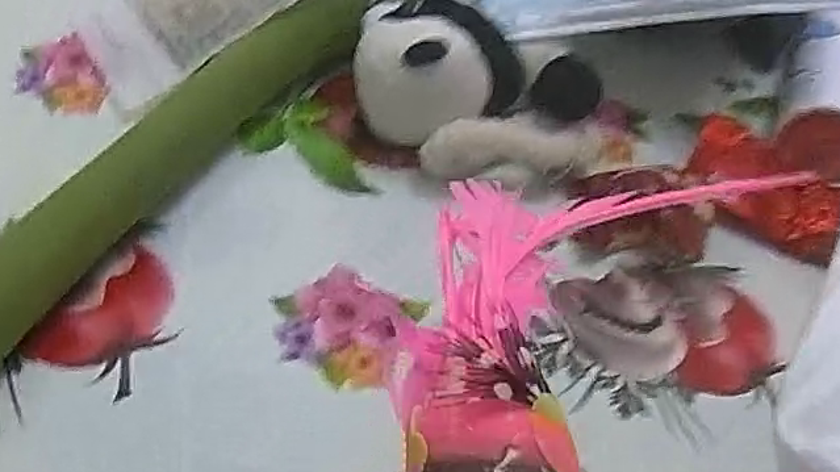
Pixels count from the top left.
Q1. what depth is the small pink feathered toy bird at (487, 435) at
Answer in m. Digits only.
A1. 0.160

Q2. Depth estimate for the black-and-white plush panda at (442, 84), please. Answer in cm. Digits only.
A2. 40.1

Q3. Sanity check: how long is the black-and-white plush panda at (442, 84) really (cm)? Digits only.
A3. 11.2

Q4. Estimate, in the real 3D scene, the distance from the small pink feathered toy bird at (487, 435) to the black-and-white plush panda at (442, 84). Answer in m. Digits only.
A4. 0.264

